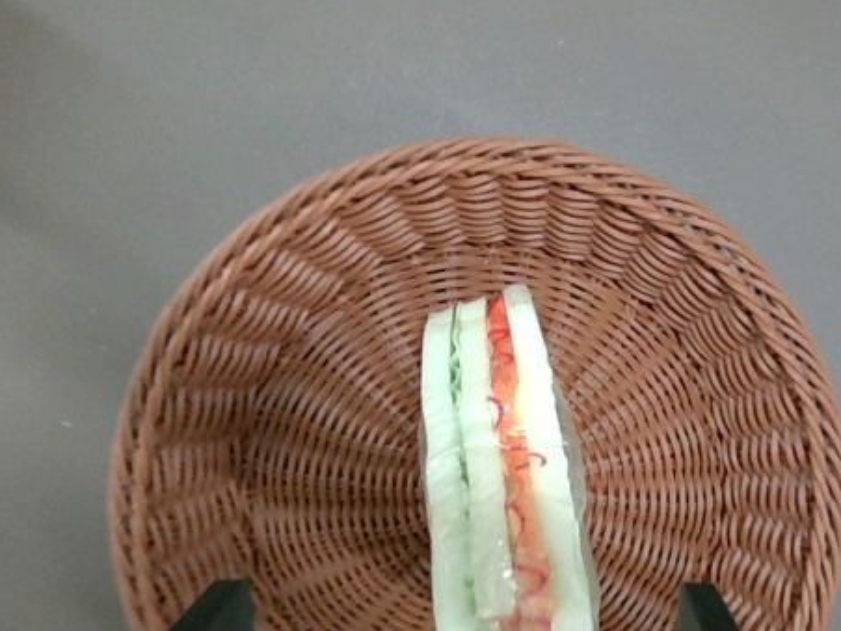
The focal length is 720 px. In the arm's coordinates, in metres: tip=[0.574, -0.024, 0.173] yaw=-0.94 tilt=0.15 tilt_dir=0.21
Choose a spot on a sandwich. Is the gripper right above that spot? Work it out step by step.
Sandwich: pixel (503, 486)
Going straight down, the gripper lands at: (472, 522)
Offset right in the image ≈ 0.011 m
Offset up in the image ≈ 0.010 m
Image right, in the arm's axes = (cos(yaw), sin(yaw)) = (cos(-0.94), sin(-0.94)) = (0.590, -0.808)
Image up, in the arm's axes = (-sin(yaw), cos(yaw)) = (0.808, 0.590)
Move = offset right * image right + offset up * image up = 0.011 * (0.590, -0.808) + 0.010 * (0.808, 0.590) = (0.015, -0.003) m
Goal = tip + move = (0.574, -0.024) + (0.015, -0.003) = (0.589, -0.027) m
Length of the move = sqrt(0.015^2 + (-0.003)^2) = 0.015 m
Lined up (within 0.02 m)? 0.015 < 0.02, so yes
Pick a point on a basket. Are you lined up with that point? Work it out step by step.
Basket: pixel (261, 391)
Going straight down, the gripper lands at: (472, 522)
Offset right in the image ≈ -0.094 m
Offset up in the image ≈ 0.036 m
Image right, in the arm's axes = (cos(yaw), sin(yaw)) = (cos(-0.94), sin(-0.94)) = (0.590, -0.808)
Image up, in the arm's axes = (-sin(yaw), cos(yaw)) = (0.808, 0.590)
Move = offset right * image right + offset up * image up = -0.094 * (0.590, -0.808) + 0.036 * (0.808, 0.590) = (-0.026, 0.097) m
Goal = tip + move = (0.574, -0.024) + (-0.026, 0.097) = (0.548, 0.073) m
Length of the move = sqrt((-0.026)^2 + 0.097^2) = 0.100 m
Lined up (within 0.02 m)? 0.100 >= 0.02, so no
